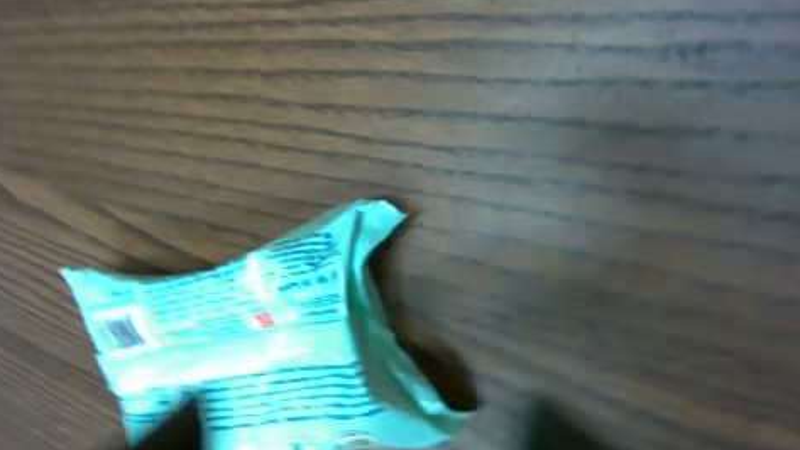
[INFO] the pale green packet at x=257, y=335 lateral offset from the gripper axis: 3.0 cm to the left
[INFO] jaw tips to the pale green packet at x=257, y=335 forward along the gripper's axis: 5.6 cm
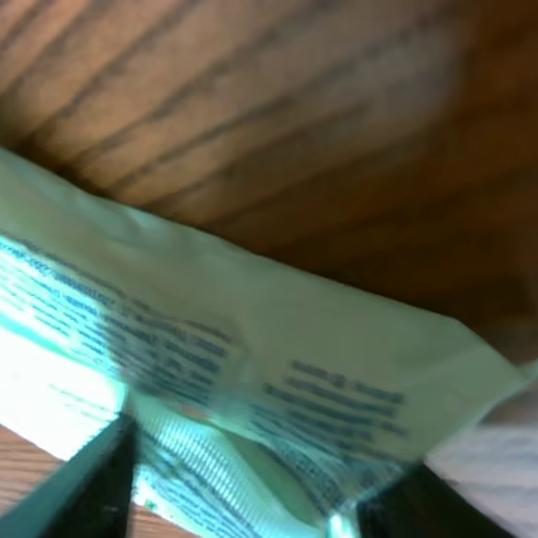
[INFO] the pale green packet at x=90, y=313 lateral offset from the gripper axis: 3.0 cm to the left
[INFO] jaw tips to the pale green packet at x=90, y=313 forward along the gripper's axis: 1.1 cm
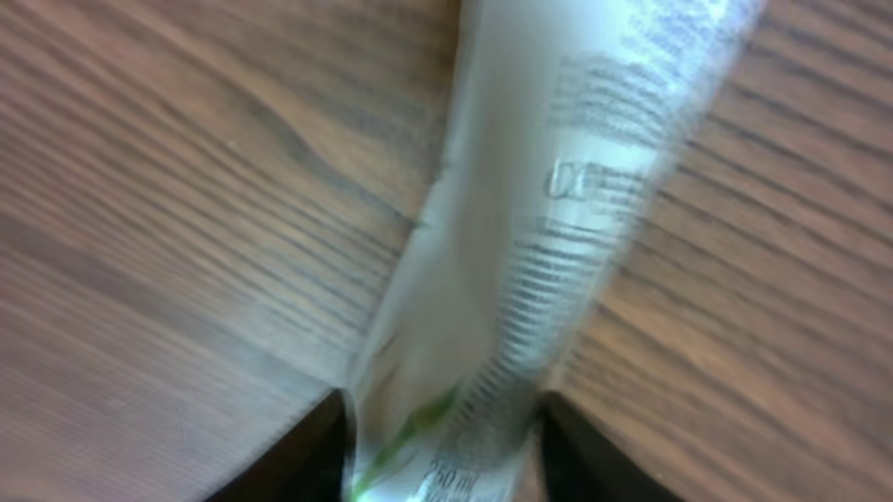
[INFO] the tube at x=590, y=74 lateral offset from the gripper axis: 3.3 cm to the right
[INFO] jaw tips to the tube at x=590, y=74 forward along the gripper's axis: 3.5 cm
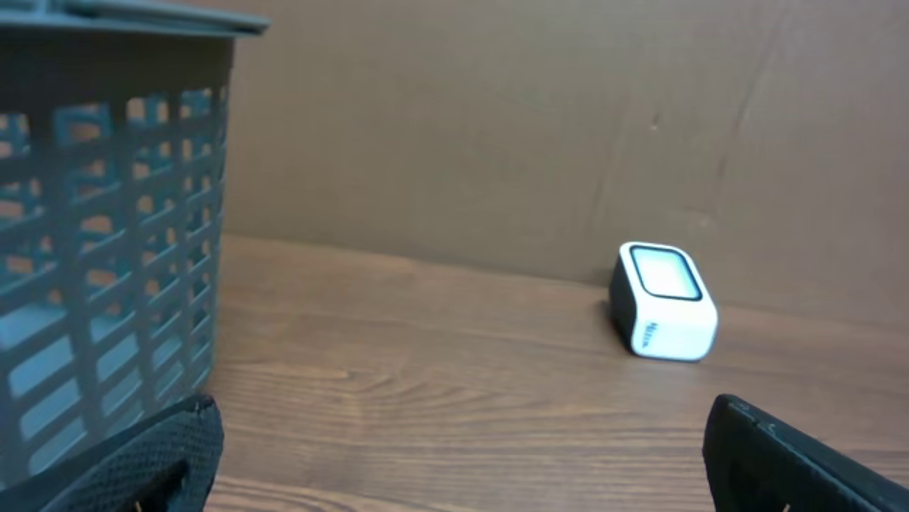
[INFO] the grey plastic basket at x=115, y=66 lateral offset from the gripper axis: 13.6 cm to the left
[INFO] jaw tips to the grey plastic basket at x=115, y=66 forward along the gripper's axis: 12.6 cm
